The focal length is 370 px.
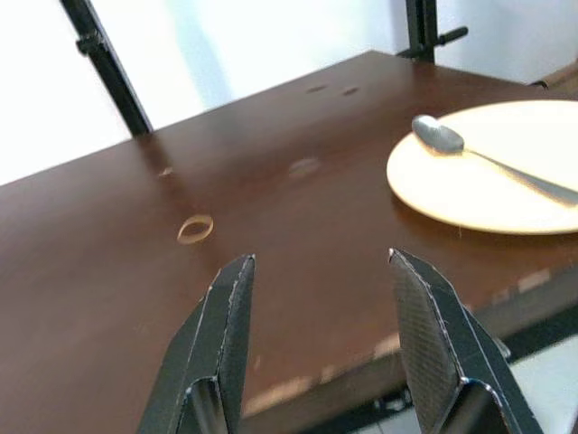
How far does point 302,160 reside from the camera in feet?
1.39

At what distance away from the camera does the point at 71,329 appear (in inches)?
10.97

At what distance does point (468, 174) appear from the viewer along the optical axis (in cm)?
30.0

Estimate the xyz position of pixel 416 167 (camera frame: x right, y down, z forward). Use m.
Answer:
(0.110, -0.042, 0.325)

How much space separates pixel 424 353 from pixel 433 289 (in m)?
0.01

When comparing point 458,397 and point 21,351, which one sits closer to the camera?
point 458,397

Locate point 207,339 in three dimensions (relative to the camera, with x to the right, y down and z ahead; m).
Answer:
(-0.017, 0.025, 0.073)

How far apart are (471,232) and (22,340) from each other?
1.119ft

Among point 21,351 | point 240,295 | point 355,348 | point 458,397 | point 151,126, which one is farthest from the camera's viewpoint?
point 151,126

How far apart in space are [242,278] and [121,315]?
224 mm

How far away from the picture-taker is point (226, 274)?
9.5 centimetres

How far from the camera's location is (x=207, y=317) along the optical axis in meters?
0.08

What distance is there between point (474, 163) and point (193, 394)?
0.31m

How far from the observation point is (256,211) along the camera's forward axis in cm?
35.6

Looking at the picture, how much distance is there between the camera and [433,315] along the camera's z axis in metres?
0.08

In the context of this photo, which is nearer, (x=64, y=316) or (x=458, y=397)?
(x=458, y=397)

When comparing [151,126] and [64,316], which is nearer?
[64,316]

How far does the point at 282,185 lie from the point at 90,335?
216 millimetres

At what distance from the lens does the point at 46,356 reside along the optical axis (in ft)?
0.85

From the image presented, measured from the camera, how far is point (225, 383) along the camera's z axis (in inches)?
2.77

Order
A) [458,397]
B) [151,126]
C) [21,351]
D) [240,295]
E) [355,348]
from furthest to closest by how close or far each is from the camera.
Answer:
1. [151,126]
2. [21,351]
3. [355,348]
4. [240,295]
5. [458,397]

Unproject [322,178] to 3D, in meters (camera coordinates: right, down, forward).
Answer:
(0.031, -0.037, 0.374)

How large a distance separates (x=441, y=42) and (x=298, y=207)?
0.96 meters
